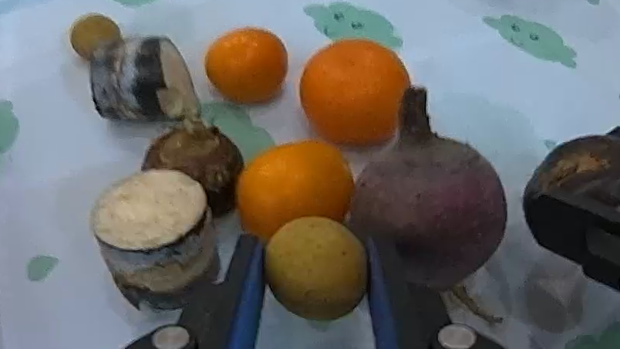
what is distance of the small yellow fruit to the camera
Measure in centimeters. Just the number.

11

